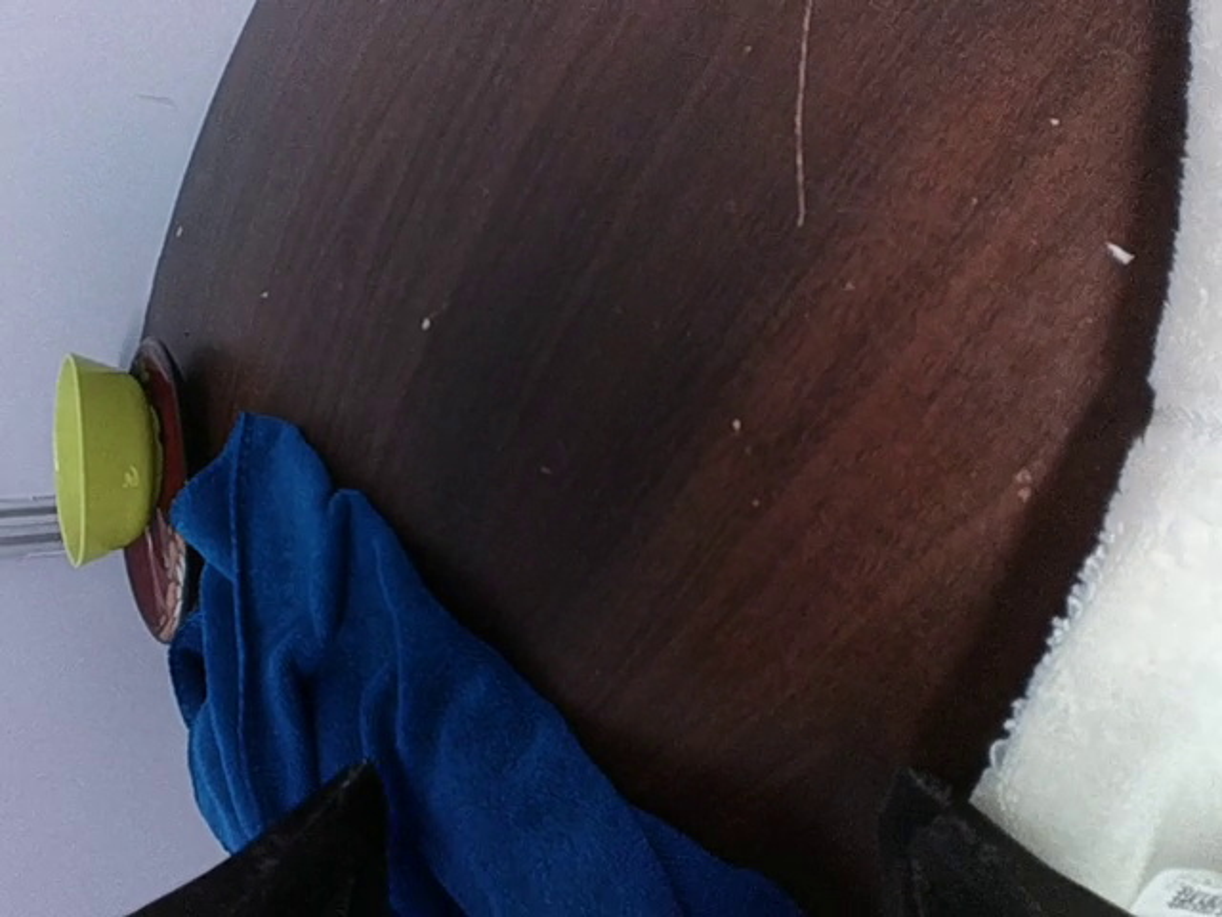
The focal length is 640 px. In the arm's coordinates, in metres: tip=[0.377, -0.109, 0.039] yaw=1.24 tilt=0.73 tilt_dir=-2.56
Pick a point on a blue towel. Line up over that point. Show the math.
Blue towel: pixel (319, 663)
Going straight down, the gripper lands at: (718, 751)
Gap right in the image ≈ -0.116 m
Gap up in the image ≈ -0.002 m
Image right, in the arm's axes = (cos(yaw), sin(yaw)) = (cos(1.24), sin(1.24)) = (0.325, 0.946)
Image up, in the arm's axes = (-sin(yaw), cos(yaw)) = (-0.946, 0.325)
Move = gap right × image right + gap up × image up = -0.116 × (0.325, 0.946) + (-0.002) × (-0.946, 0.325) = (-0.036, -0.110) m
Target = tip + move = (0.377, -0.109) + (-0.036, -0.110) = (0.341, -0.219) m
Length of the move = √((-0.036)² + (-0.110)²) = 0.116 m
Lined up to begin with (within 0.02 m)? 0.116 ≥ 0.02, so no
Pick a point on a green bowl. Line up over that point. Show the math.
Green bowl: pixel (107, 449)
Going straight down, the gripper lands at: (718, 751)
Gap right in the image ≈ -0.280 m
Gap up in the image ≈ 0.065 m
Image right, in the arm's axes = (cos(yaw), sin(yaw)) = (cos(1.24), sin(1.24)) = (0.325, 0.946)
Image up, in the arm's axes = (-sin(yaw), cos(yaw)) = (-0.946, 0.325)
Move = gap right × image right + gap up × image up = -0.280 × (0.325, 0.946) + 0.065 × (-0.946, 0.325) = (-0.152, -0.244) m
Target = tip + move = (0.377, -0.109) + (-0.152, -0.244) = (0.225, -0.353) m
Length of the move = √((-0.152)² + (-0.244)²) = 0.287 m
Lined up to begin with (within 0.02 m)? 0.287 ≥ 0.02, so no
